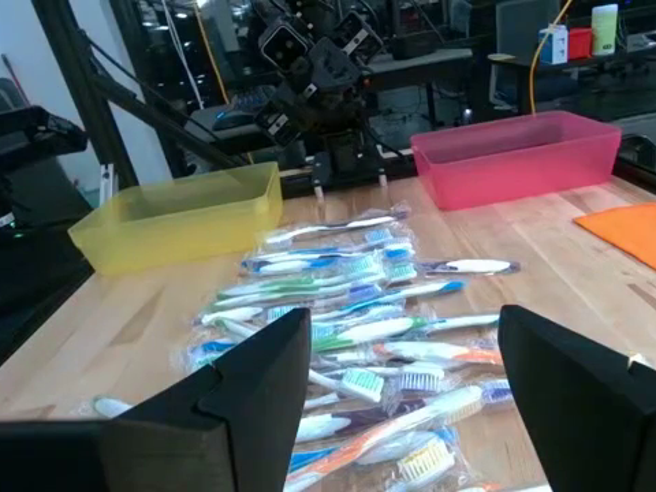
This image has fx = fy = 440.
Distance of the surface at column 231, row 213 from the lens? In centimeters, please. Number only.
56.8
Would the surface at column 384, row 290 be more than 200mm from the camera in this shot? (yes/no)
Yes
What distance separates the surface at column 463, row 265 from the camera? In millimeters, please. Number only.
436
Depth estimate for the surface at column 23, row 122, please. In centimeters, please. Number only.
76.9
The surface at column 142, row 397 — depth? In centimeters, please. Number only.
36.1
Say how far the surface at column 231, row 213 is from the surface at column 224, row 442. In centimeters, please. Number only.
52.5
